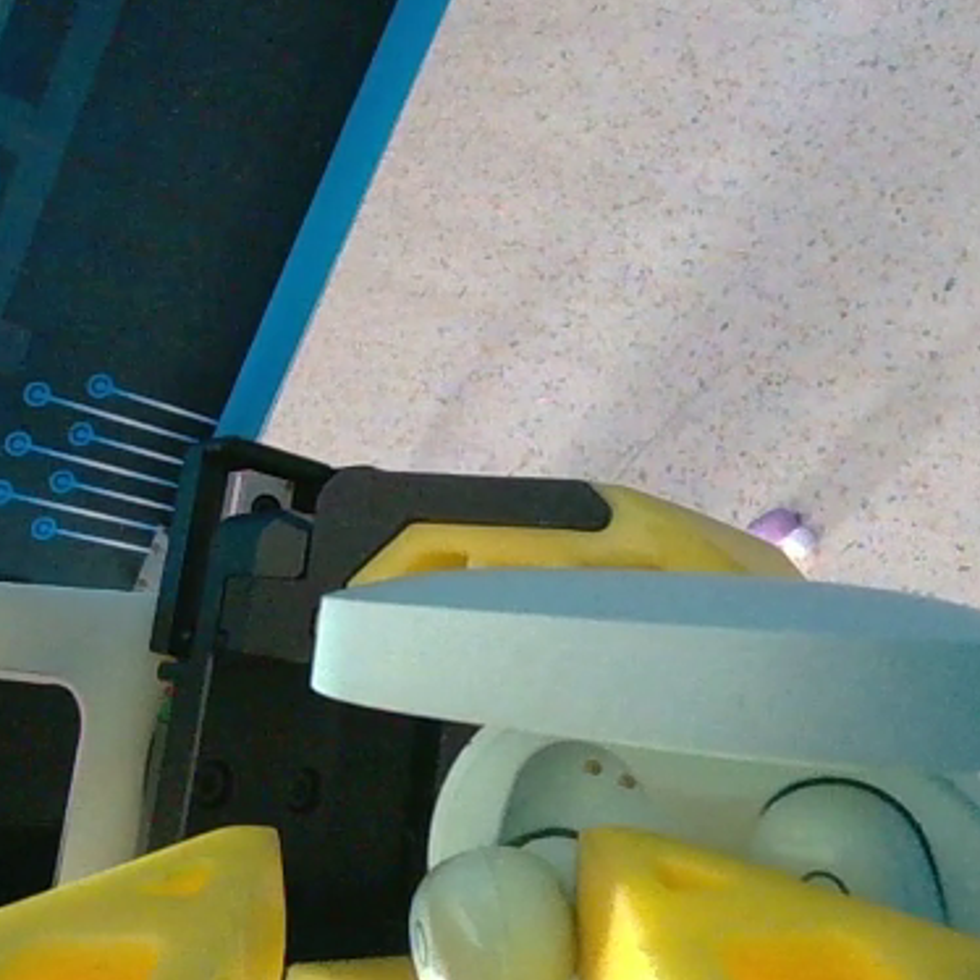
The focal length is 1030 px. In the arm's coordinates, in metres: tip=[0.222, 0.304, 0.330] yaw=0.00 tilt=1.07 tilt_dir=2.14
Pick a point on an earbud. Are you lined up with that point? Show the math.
Earbud: pixel (493, 944)
Spot straight below the gripper: (438, 879)
Error right in the picture ~ 0.006 m
Error up in the picture ~ -0.006 m
Picture right, in the arm's axes = (cos(yaw), sin(yaw)) = (cos(0.00), sin(0.00)) = (1.000, 0.000)
Picture up, in the arm's axes = (-sin(yaw), cos(yaw)) = (0.000, 1.000)
Move = error right * picture right + error up * picture up = 0.006 * (1.000, 0.000) + (-0.006) * (0.000, 1.000) = (0.006, -0.006) m
New position = tip + move = (0.222, 0.304) + (0.006, -0.006) = (0.228, 0.298) m
Distance to move = sqrt(0.006**2 + (-0.006)**2) = 0.008 m
Lined up (within 0.02 m)? 0.008 < 0.02, so yes
